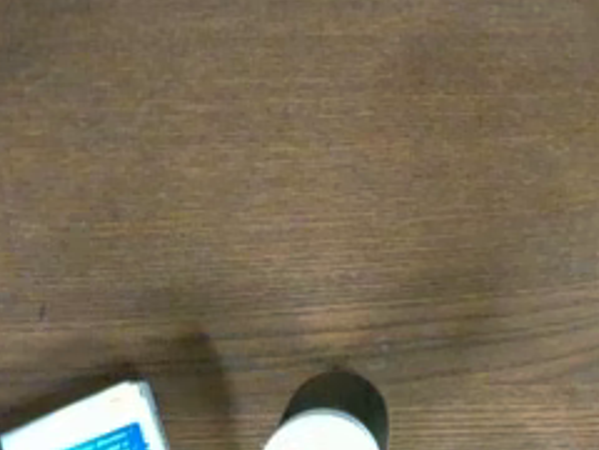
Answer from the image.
1. dist point <16, 273> to point <340, 48> (mm)?
156 millimeters
2. depth of point <163, 216>
In mm, please.
331 millimeters
3. How far away from the viewer does point <405, 98> sit (mm)?
332 millimeters
4. For point <462, 76> and point <103, 416>, which is farther from the camera?
point <462, 76>
5. distance from camera to point <16, 273> (mm)?
331 millimeters
6. Please compute the straight-line distance between point <467, 283> and point <405, 98>. In mm, please.
81 millimeters
7. how far away is point <340, 48> from the camera in this shot
In mm, please.
340 millimeters
8. Tell me the distance between the camera and point <467, 283>. In mm, please.
313 millimeters
